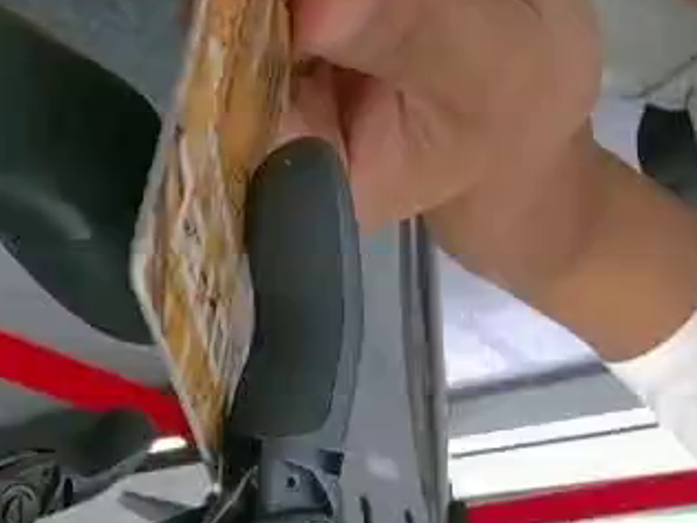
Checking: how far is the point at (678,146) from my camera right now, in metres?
Around 0.942 m.
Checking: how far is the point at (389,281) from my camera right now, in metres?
Around 1.435 m.
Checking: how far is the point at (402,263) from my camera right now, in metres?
Around 1.497 m.
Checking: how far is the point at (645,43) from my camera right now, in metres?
Around 0.844 m.
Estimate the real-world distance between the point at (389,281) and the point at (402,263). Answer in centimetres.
Around 7.1 cm.
